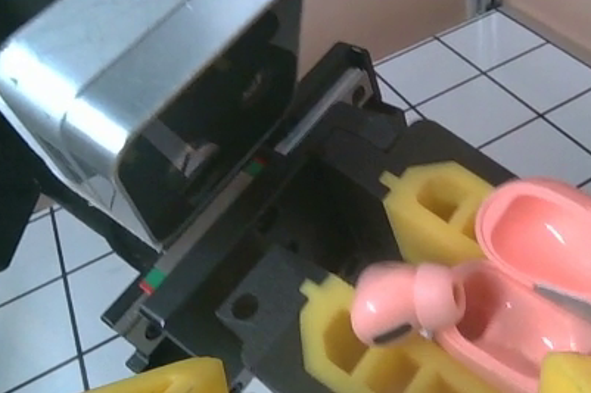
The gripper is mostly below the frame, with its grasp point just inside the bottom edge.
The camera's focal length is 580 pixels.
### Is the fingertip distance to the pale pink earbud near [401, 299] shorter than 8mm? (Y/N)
N

